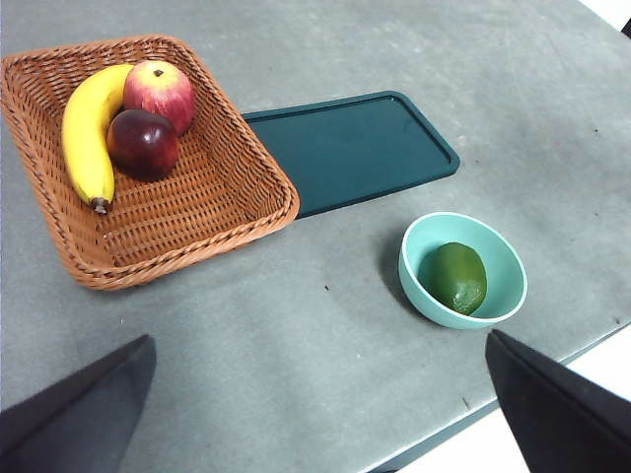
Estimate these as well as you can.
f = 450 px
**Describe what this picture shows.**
A gray tabletop holds a brown wicker basket of fruit, a flat dark tray, and a small light teal bowl with a dark green item in it, with dark gripper fingers at the bottom corners.

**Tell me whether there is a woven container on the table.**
Yes, there is a woven container on the table.

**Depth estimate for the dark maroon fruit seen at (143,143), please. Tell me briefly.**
40.5cm, roughly.

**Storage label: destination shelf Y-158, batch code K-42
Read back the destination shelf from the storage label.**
The destination shelf is Y-158.

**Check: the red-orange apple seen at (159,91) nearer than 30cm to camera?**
No

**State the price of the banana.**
I can't tell from the photo.

